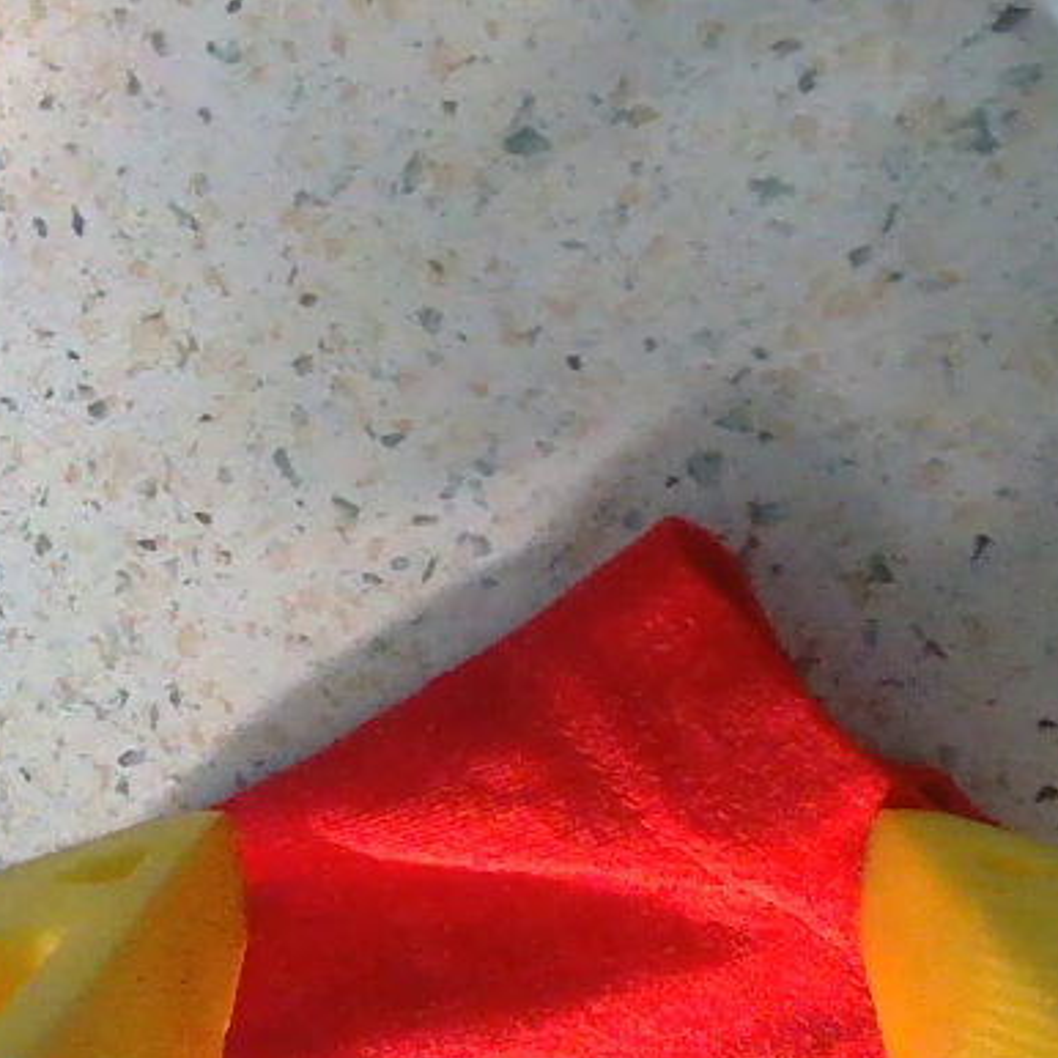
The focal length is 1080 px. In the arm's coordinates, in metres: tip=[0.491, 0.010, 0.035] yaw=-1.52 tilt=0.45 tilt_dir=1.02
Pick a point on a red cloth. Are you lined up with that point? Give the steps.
Red cloth: pixel (566, 889)
Where the gripper would land: (593, 806)
Offset right in the image ~ -0.004 m
Offset up in the image ~ -0.011 m
Image right, in the arm's axes = (cos(yaw), sin(yaw)) = (cos(-1.52), sin(-1.52)) = (0.051, -0.999)
Image up, in the arm's axes = (-sin(yaw), cos(yaw)) = (0.999, 0.051)
Move = offset right * image right + offset up * image up = -0.004 * (0.051, -0.999) + (-0.011) * (0.999, 0.051) = (-0.011, 0.003) m
Goal = tip + move = (0.491, 0.010) + (-0.011, 0.003) = (0.480, 0.013) m
Length of the move = sqrt((-0.011)**2 + 0.003**2) = 0.011 m
Lined up (within 0.02 m)? 0.011 < 0.02, so yes
